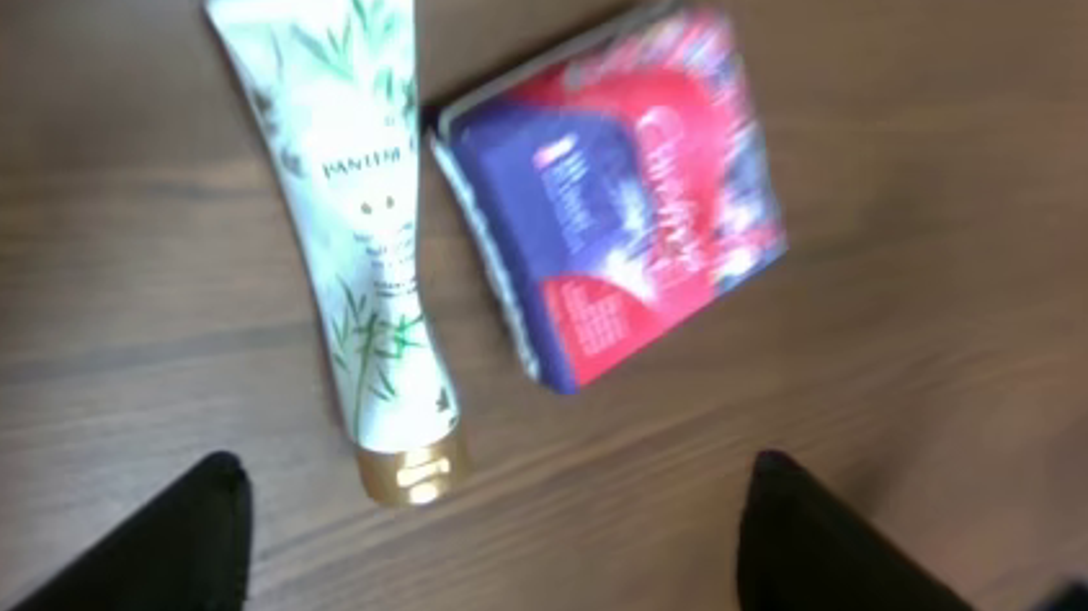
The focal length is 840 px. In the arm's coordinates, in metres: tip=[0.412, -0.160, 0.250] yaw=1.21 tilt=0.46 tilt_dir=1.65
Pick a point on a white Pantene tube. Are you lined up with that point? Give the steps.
White Pantene tube: at (313, 29)
Where the gripper would land: (204, 125)
Offset right in the image ≈ 0.039 m
Offset up in the image ≈ 0.036 m
Image right, in the arm's axes = (cos(yaw), sin(yaw)) = (cos(1.21), sin(1.21)) = (0.353, 0.936)
Image up, in the arm's axes = (-sin(yaw), cos(yaw)) = (-0.936, 0.353)
Move = offset right · image right + offset up · image up = 0.039 · (0.353, 0.936) + 0.036 · (-0.936, 0.353) = (-0.020, 0.049) m
New position = tip + move = (0.412, -0.160) + (-0.020, 0.049) = (0.392, -0.111) m
Distance to move = √((-0.020)² + 0.049²) = 0.053 m
Lined up (within 0.02 m)? 0.053 ≥ 0.02, so no
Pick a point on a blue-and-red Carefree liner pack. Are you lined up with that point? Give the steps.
Blue-and-red Carefree liner pack: at (599, 148)
Where the gripper would land: (204, 125)
Offset right in the image ≈ 0.138 m
Offset up in the image ≈ -0.008 m
Image right, in the arm's axes = (cos(yaw), sin(yaw)) = (cos(1.21), sin(1.21)) = (0.353, 0.936)
Image up, in the arm's axes = (-sin(yaw), cos(yaw)) = (-0.936, 0.353)
Move = offset right · image right + offset up · image up = 0.138 · (0.353, 0.936) + (-0.008) · (-0.936, 0.353) = (0.056, 0.126) m
New position = tip + move = (0.412, -0.160) + (0.056, 0.126) = (0.468, -0.034) m
Distance to move = √(0.056² + 0.126²) = 0.138 m
Lined up (within 0.02 m)? 0.138 ≥ 0.02, so no
